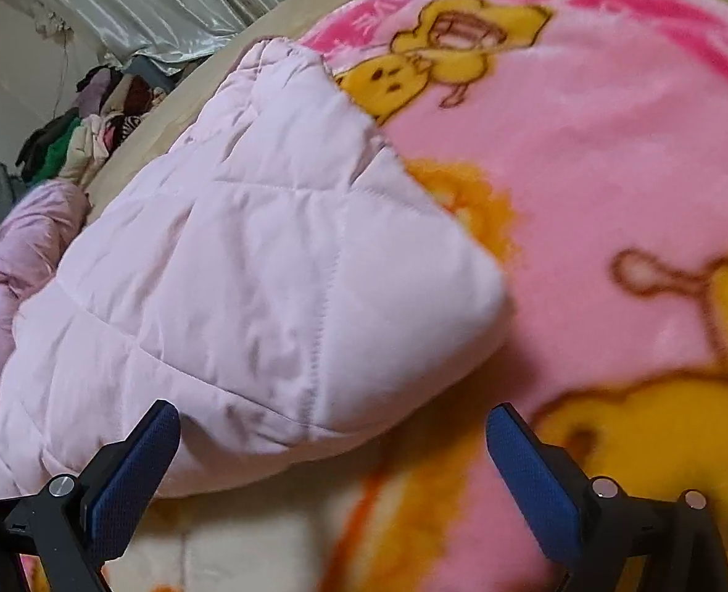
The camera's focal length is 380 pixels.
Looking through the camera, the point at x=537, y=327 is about 13.2 cm away.
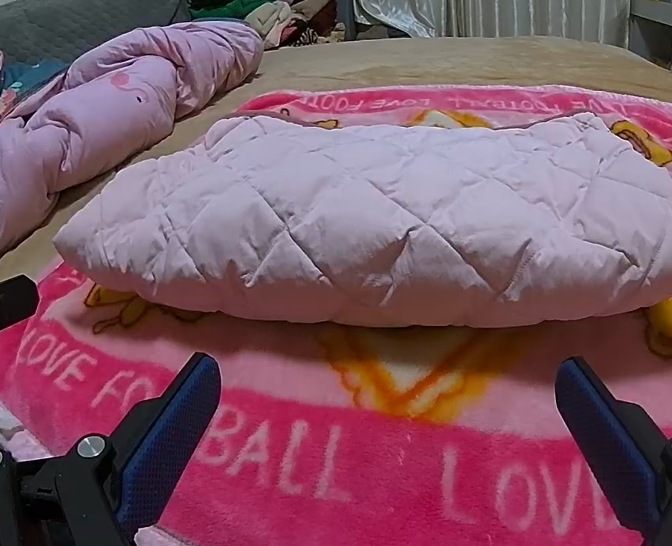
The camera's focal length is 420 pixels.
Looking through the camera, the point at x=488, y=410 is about 25.0 cm away.
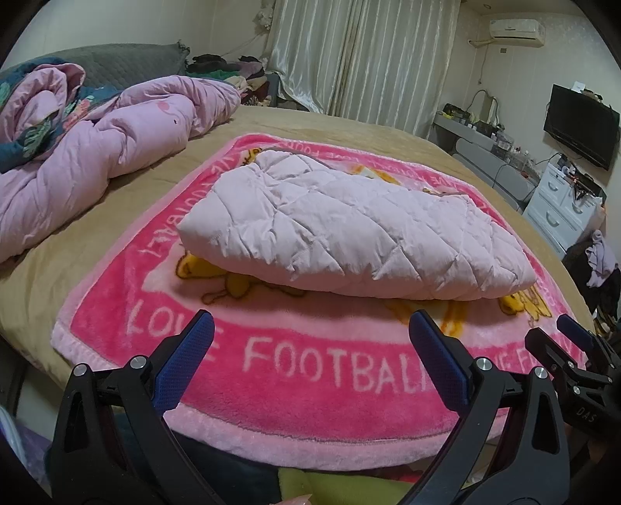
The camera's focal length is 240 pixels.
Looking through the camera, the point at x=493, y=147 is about 181.7 cm away.
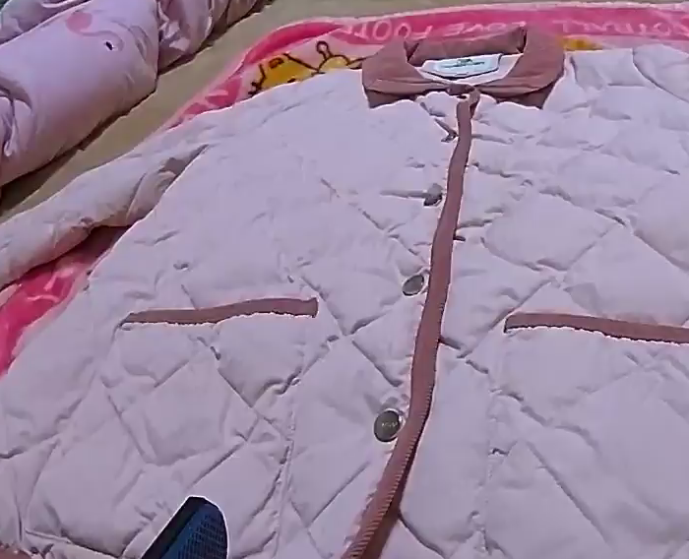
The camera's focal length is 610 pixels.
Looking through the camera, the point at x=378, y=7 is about 111.9 cm away.
